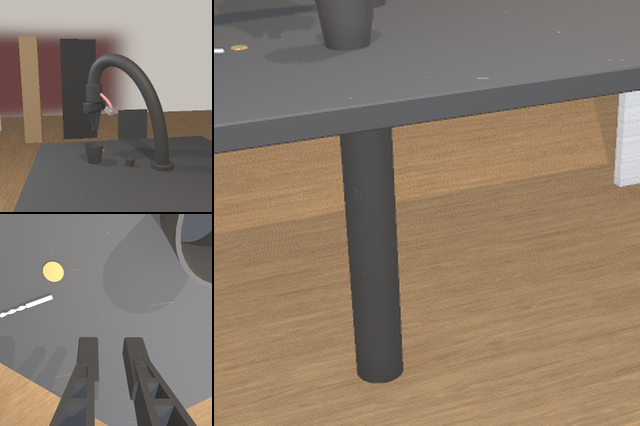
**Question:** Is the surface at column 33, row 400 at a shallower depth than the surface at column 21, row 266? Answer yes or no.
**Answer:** No

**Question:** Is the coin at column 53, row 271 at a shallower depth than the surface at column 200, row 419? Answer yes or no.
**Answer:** Yes

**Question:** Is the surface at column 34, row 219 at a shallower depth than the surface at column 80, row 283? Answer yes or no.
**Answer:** Yes

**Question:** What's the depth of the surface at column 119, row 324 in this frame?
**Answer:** Roughly 249 mm

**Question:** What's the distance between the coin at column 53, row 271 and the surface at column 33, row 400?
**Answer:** Roughly 1456 mm

